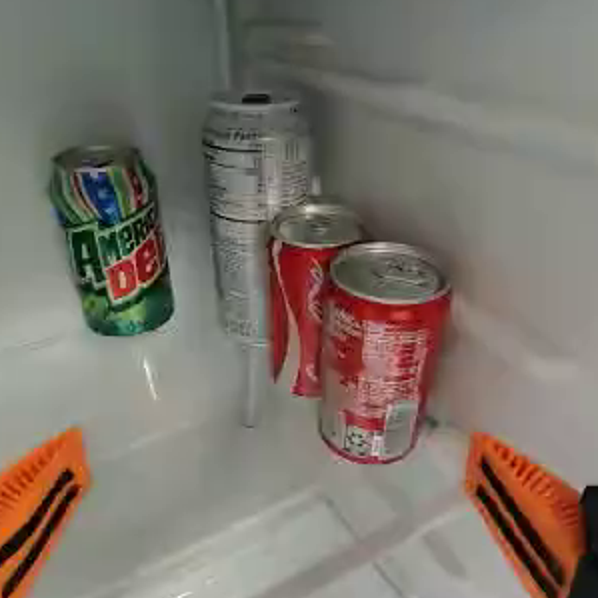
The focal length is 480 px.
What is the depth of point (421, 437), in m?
0.264
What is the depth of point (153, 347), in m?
0.398
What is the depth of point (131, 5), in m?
0.287
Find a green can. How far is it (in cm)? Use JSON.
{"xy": [101, 185], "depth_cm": 27.7}
